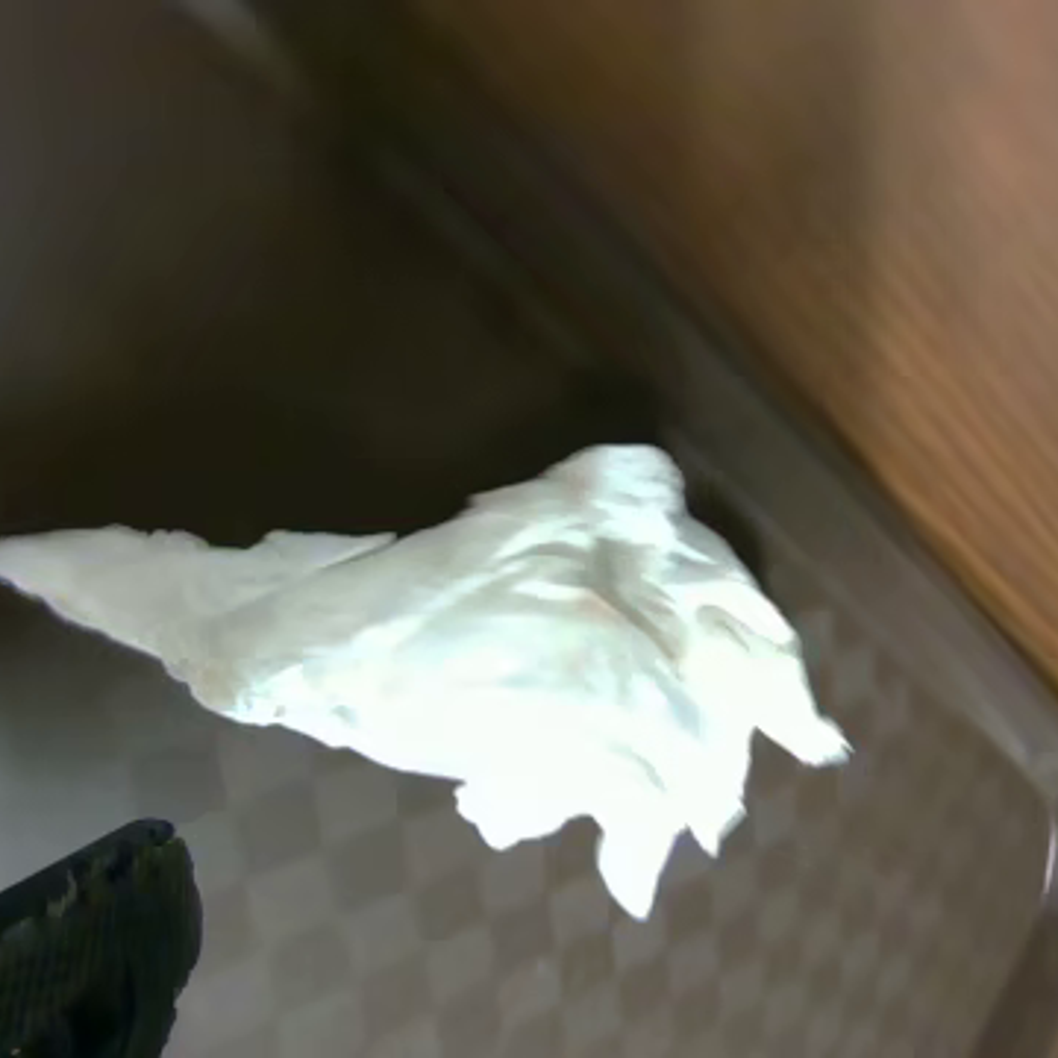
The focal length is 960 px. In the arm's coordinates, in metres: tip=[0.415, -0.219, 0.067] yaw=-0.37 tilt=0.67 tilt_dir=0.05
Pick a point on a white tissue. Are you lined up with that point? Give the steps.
White tissue: at (545, 650)
Spot straight below the gripper: (438, 719)
Error right in the image ≈ 0.016 m
Error up in the image ≈ 0.007 m
Image right, in the arm's axes = (cos(yaw), sin(yaw)) = (cos(-0.37), sin(-0.37)) = (0.932, -0.362)
Image up, in the arm's axes = (-sin(yaw), cos(yaw)) = (0.362, 0.932)
Move = error right × image right + error up × image up = 0.016 × (0.932, -0.362) + 0.007 × (0.362, 0.932) = (0.017, 0.001) m
Goal = tip + move = (0.415, -0.219) + (0.017, 0.001) = (0.432, -0.218) m
Distance to move = √(0.017² + 0.001²) = 0.017 m
Lined up (within 0.02 m)? 0.017 < 0.02, so yes
